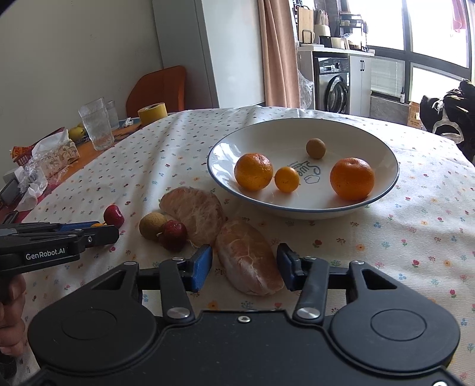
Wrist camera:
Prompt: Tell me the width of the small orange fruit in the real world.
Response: 26 millimeters

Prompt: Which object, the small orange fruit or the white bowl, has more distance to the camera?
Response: the white bowl

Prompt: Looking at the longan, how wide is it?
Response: 26 millimeters

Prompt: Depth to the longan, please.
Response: 263 millimeters

